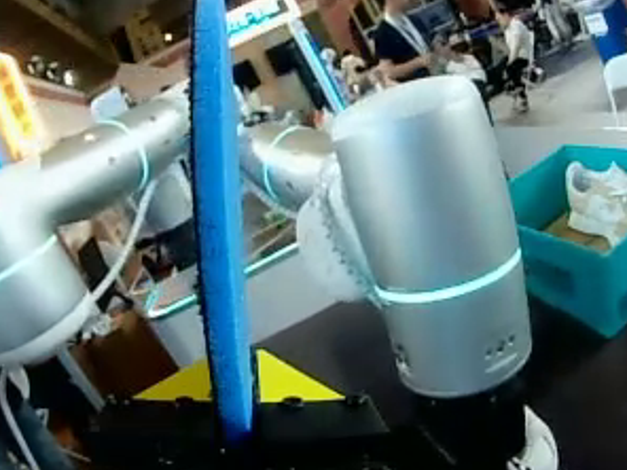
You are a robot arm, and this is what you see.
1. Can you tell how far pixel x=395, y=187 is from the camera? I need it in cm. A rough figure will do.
about 24 cm
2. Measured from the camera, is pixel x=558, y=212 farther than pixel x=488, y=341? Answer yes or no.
yes
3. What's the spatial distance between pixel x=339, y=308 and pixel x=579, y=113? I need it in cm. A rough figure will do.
about 343 cm
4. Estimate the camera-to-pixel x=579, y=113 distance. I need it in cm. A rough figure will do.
about 331 cm
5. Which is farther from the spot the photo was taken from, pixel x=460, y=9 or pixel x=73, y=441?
pixel x=460, y=9
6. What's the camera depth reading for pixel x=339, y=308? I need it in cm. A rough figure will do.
about 104 cm
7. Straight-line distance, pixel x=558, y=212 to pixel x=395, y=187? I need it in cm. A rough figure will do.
about 81 cm
